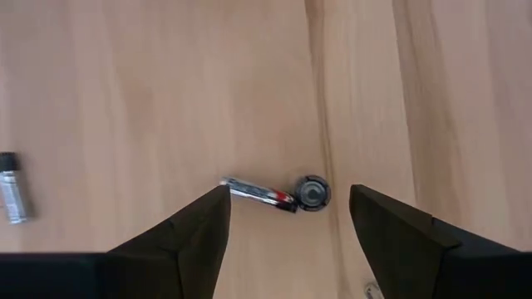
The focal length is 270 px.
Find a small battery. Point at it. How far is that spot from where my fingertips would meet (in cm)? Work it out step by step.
Where the fingertips would meet: pixel (293, 199), depth ≈ 11.0 cm
Small battery: pixel (278, 198), depth ≈ 14.3 cm
Forward = object depth − fingertip depth = 14.3 − 11.0 = 3.3 cm
Right of the fingertips ≈ -0.5 cm
Down from the fingertips ≈ 0.6 cm
Distance = √(forward² + right² + down²) = √(3.3² + (-0.5)² + 0.6²) = 3.4 cm
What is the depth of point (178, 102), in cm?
15.5
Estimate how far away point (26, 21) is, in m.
0.16
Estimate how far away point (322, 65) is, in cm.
15.0
